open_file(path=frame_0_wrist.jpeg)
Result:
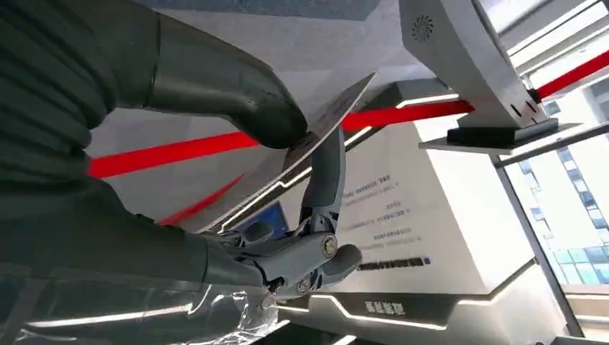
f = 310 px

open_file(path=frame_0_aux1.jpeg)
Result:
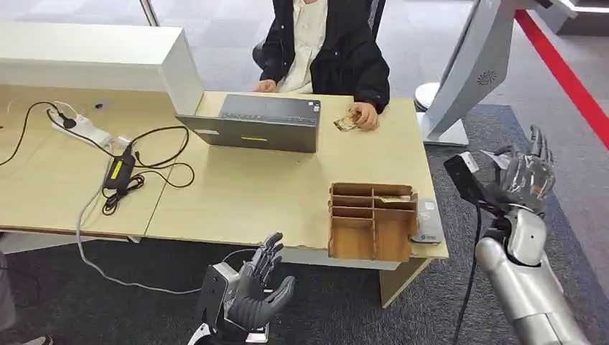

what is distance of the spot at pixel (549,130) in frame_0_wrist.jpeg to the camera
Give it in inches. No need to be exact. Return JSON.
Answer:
{"result_in": 40}
